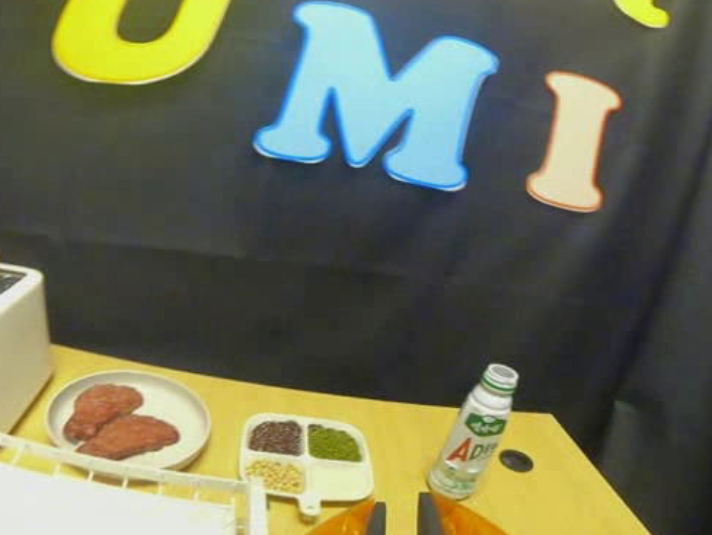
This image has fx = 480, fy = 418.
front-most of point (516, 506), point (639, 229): point (516, 506)
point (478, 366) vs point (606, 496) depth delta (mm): 348
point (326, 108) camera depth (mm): 713
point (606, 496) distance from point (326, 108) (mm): 792
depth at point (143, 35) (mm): 619
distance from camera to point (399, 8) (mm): 685
